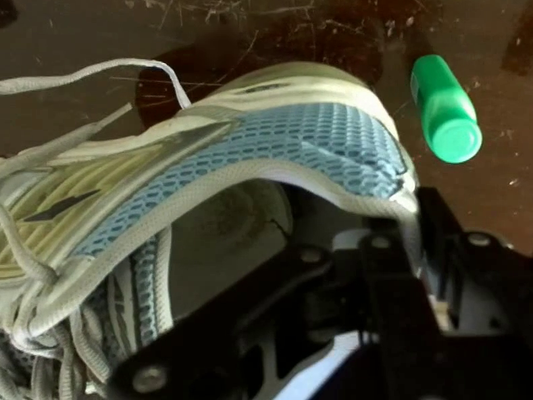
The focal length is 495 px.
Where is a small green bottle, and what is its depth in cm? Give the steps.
Pixel: (448, 112)
Edge pixels: (420, 116), (471, 101)
Size in pixels = √((471 − 420)² + (116 − 101)²) = 53 px
Physical size ≈ 2.6 cm
Depth = focal length × physical size / size in pixels = 495 × 2.6 / 53 = 24.3 cm
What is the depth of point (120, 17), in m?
0.31
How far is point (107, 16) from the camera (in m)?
0.31
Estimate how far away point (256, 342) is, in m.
0.10
